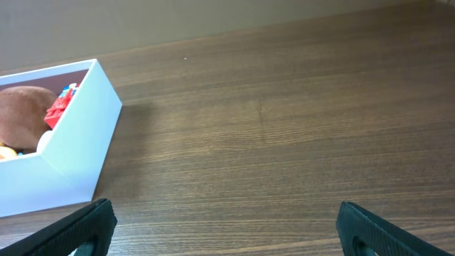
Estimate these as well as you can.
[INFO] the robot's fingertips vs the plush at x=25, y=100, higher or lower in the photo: lower
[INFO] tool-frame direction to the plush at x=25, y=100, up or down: down
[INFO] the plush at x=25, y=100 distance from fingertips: 35.1 cm
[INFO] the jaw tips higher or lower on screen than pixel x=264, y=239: higher
